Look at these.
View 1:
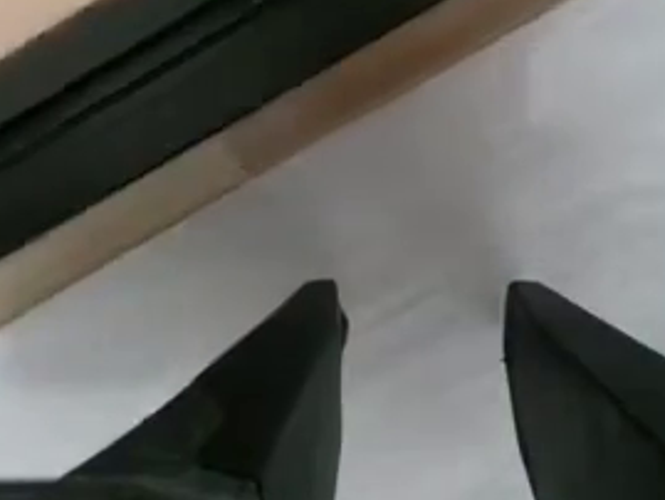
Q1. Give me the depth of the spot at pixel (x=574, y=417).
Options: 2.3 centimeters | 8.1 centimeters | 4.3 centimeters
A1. 8.1 centimeters

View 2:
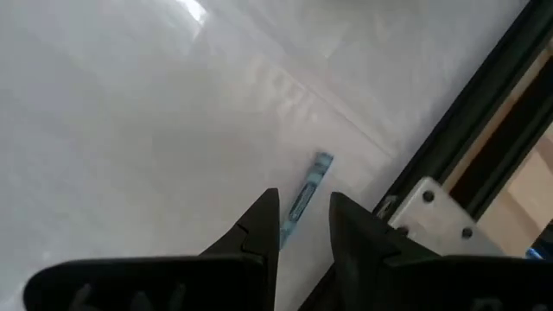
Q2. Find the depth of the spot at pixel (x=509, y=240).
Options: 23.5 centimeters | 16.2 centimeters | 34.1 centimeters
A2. 23.5 centimeters

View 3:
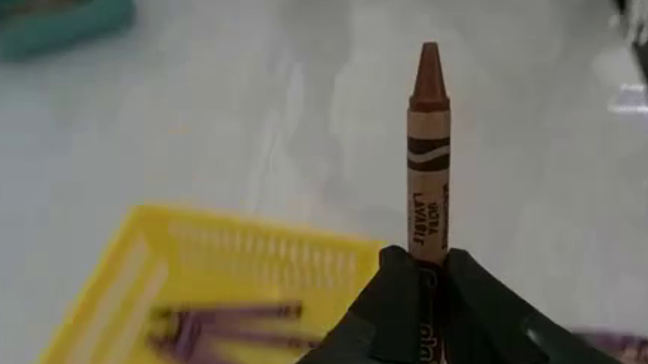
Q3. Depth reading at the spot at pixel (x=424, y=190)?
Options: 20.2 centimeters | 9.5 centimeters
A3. 9.5 centimeters

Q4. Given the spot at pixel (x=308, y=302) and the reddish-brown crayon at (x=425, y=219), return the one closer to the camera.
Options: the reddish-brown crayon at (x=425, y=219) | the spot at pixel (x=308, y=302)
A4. the reddish-brown crayon at (x=425, y=219)

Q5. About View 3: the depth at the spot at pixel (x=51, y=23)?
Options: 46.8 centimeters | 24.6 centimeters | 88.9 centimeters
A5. 46.8 centimeters

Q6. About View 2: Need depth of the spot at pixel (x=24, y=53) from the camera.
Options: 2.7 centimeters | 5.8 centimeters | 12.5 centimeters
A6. 12.5 centimeters

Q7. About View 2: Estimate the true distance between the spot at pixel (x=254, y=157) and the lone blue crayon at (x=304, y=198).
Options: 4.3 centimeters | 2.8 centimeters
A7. 4.3 centimeters

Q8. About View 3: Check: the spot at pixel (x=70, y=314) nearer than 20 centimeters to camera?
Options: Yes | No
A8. No

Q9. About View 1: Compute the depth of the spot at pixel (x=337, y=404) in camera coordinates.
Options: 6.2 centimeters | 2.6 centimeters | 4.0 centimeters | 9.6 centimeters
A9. 9.6 centimeters

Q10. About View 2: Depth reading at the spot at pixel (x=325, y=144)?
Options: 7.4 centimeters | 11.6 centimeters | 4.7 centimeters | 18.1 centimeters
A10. 18.1 centimeters

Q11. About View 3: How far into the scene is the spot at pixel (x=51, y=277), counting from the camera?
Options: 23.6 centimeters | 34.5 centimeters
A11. 34.5 centimeters

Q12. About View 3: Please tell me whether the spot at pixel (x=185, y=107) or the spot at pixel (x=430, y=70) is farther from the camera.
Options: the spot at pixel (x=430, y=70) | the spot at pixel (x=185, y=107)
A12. the spot at pixel (x=185, y=107)

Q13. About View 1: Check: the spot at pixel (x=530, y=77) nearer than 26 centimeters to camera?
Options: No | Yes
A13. Yes

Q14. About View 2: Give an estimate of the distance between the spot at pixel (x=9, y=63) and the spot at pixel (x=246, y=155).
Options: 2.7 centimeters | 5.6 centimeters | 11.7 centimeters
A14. 11.7 centimeters

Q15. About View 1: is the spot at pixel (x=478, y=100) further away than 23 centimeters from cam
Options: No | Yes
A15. No

